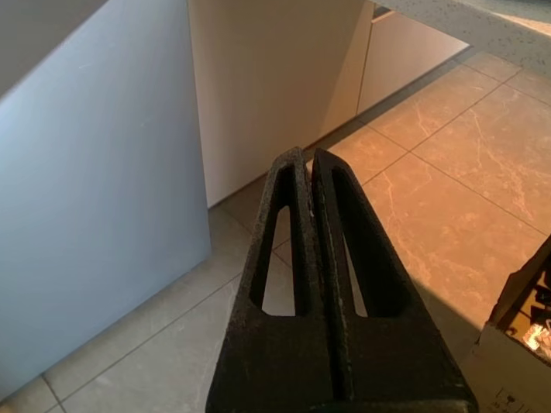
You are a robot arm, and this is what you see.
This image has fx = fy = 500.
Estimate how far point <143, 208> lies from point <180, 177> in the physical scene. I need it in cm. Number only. 10
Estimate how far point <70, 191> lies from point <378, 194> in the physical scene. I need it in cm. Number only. 89
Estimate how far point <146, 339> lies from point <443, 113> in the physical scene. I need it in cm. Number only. 120
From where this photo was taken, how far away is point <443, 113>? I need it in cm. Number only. 171
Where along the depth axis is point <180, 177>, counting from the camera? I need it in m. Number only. 1.03
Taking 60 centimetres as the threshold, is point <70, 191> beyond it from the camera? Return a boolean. true
